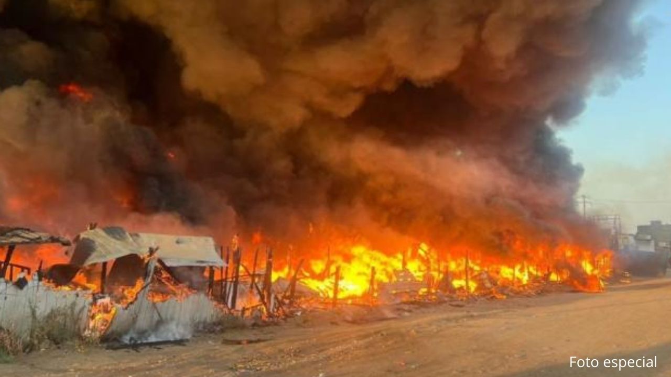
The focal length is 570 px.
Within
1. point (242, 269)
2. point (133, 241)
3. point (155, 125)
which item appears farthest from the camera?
point (155, 125)

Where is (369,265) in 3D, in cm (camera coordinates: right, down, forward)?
(153, 345, 2548)

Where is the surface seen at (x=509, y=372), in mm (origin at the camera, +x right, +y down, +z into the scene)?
(2764, 2931, 9094)

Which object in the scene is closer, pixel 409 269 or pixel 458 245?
pixel 409 269

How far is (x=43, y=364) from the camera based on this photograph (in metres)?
9.97

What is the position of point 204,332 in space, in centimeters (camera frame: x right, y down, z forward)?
(-314, 346, 1374)

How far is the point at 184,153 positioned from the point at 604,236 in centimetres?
3251

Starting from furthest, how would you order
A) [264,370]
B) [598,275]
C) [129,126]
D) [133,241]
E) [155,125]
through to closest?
[598,275] → [155,125] → [129,126] → [133,241] → [264,370]

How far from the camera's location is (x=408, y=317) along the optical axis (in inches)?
702

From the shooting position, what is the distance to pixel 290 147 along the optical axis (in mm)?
34438

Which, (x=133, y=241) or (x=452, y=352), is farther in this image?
(x=133, y=241)

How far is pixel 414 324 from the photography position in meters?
15.0

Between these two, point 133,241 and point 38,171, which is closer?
point 133,241

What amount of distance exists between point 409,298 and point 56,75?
17786mm

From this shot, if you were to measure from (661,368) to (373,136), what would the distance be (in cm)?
2554

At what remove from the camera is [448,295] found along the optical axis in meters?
23.8

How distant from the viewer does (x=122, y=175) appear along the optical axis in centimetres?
2425

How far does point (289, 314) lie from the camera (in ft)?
54.8

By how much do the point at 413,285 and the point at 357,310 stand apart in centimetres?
689

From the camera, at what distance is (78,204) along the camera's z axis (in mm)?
21375

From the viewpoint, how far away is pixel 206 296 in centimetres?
1406

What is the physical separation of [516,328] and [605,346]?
2976 millimetres

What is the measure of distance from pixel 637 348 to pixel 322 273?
14308 millimetres
